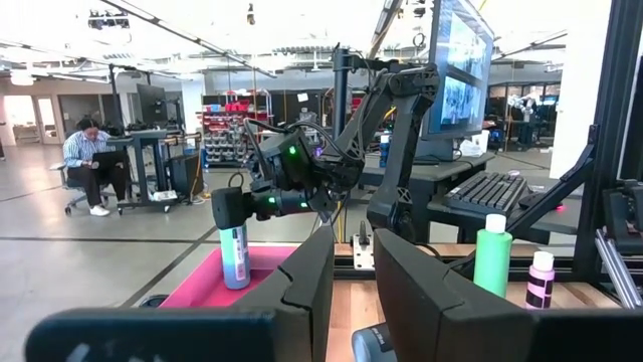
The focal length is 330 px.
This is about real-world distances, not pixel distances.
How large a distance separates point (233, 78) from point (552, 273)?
5.438 metres

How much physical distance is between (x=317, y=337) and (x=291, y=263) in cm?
1.7

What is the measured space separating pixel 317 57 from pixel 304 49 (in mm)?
239

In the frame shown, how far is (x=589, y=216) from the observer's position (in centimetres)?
58.7

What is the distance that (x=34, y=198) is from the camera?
4.288 metres

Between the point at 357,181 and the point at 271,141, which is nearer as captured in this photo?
the point at 271,141

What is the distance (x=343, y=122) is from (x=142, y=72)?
16.546 feet

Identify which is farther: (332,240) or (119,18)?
(119,18)

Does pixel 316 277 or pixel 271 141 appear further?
pixel 271 141

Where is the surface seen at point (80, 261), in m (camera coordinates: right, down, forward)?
(-1.940, 0.621, 2.565)

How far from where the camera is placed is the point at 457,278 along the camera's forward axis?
0.231ft

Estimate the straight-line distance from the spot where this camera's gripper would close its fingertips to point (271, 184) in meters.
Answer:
0.415

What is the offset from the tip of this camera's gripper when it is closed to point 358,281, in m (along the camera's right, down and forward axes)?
(0.056, 0.171, 0.529)

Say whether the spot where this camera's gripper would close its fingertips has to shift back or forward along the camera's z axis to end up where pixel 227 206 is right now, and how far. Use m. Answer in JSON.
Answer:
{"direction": "forward", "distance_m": 0.377}

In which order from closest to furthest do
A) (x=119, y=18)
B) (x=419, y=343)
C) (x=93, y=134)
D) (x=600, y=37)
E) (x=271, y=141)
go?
(x=419, y=343), (x=271, y=141), (x=600, y=37), (x=93, y=134), (x=119, y=18)

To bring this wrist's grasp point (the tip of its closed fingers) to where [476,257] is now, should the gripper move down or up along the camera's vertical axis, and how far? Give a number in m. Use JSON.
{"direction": "down", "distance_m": 0.100}

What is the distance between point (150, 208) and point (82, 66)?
9.482ft

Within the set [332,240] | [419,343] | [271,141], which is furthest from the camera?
[271,141]

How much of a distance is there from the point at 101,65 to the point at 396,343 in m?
6.308

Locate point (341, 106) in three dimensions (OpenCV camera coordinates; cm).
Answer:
(6.0, -27.8, 116.5)

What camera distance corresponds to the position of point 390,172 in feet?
2.044

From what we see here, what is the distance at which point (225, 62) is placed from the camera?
5.190 m

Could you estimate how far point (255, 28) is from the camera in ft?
16.057

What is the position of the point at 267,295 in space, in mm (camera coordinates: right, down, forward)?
(-11, 21, 62)

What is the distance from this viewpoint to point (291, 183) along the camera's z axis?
47.7cm

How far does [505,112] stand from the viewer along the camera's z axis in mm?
4872

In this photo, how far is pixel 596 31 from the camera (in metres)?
2.808
